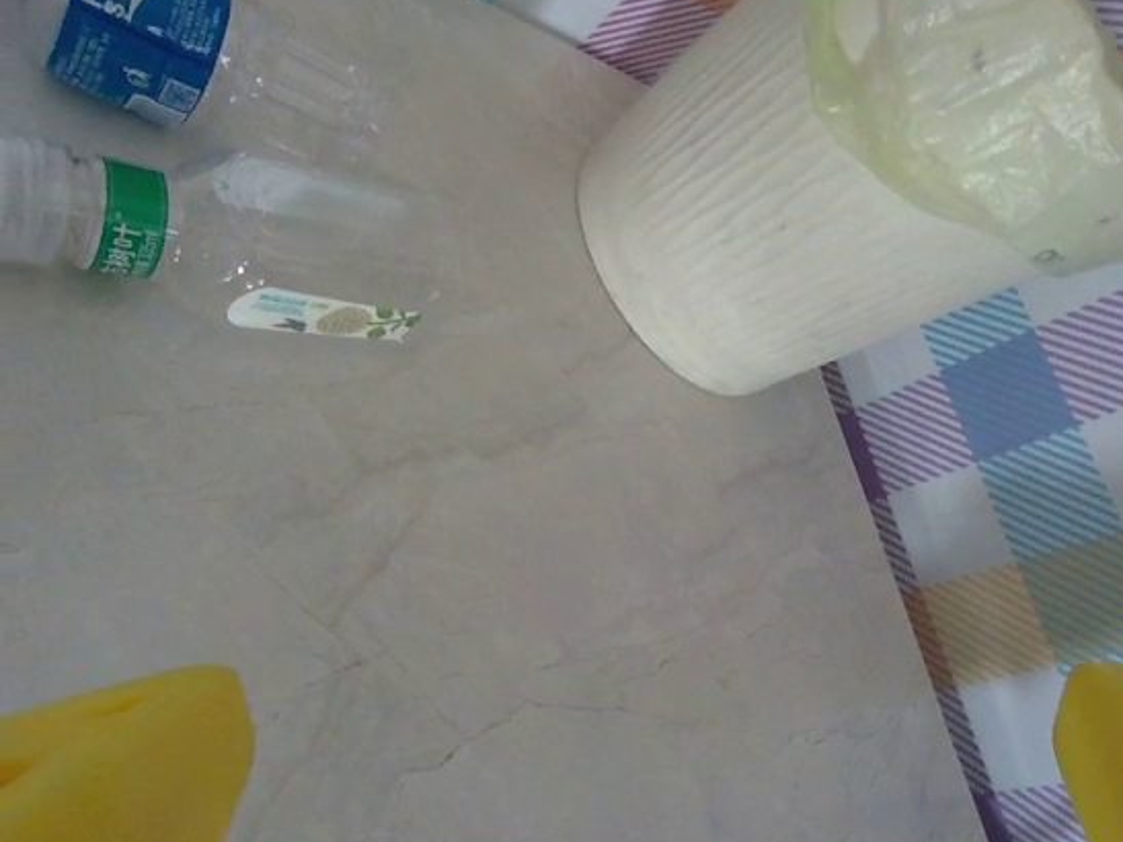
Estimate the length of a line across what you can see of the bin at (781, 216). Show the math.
Actual size ≈ 21.3 cm
Opposite edges: (663, 75), (867, 343)
Size in pixels = sqrt((867 - 663)^2 + (343 - 75)^2) = 337 px
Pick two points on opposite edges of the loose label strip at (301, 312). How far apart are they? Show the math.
Actual size ≈ 7.3 cm
Opposite edges: (231, 305), (412, 324)
Size in pixels = sqrt((412 - 231)^2 + (324 - 305)^2) = 182 px
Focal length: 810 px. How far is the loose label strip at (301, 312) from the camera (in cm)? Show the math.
Distance = focal length * actual size / size in pixels = 810 * 7.3 / 182 = 32.5 cm
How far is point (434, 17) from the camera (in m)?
0.507
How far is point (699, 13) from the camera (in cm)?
64.2
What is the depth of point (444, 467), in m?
0.377
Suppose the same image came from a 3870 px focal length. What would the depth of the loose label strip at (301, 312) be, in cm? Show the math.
Distance = focal length * actual size / size in pixels = 3870 * 7.3 / 182 = 155.2 cm
